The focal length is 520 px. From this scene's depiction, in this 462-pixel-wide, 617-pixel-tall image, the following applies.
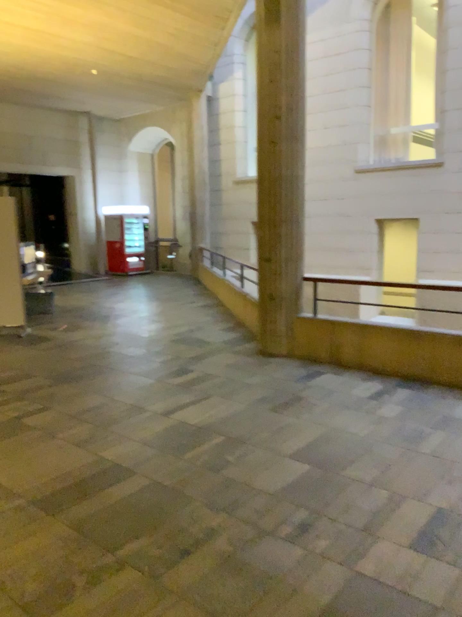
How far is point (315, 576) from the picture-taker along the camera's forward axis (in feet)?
7.40

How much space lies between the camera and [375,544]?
2.46m

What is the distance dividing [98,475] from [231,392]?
170 cm

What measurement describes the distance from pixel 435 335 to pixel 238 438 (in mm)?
2321

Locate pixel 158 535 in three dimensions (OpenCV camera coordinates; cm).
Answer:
(-36, 116, 257)

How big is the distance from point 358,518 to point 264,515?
0.49 metres

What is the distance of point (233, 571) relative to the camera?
7.56 feet

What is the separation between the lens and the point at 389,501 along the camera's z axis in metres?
2.84

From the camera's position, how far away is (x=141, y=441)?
3.68m

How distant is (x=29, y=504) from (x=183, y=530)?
3.01ft

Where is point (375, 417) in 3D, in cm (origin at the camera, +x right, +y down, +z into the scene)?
(114, 90, 403)

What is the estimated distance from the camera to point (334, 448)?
3.51 metres

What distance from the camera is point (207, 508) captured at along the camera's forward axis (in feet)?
9.22

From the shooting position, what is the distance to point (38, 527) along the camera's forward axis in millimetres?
2633

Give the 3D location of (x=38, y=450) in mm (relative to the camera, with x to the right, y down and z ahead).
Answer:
(-1317, 1023, 3541)

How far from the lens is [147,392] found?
4668mm
